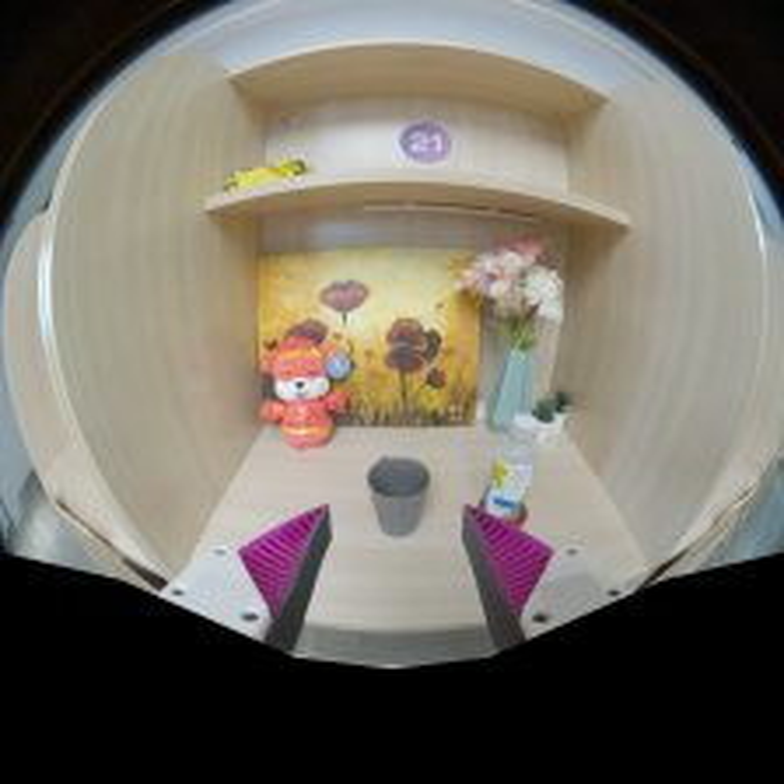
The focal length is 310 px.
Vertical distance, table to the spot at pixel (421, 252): 38.9 centimeters
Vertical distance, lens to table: 39.5 centimeters
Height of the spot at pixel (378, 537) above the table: 0.0 centimeters
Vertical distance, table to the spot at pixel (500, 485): 8.7 centimeters
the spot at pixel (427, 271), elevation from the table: 34.9 centimeters
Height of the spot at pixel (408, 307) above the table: 27.1 centimeters
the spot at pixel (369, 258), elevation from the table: 37.6 centimeters
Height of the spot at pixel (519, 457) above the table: 14.1 centimeters
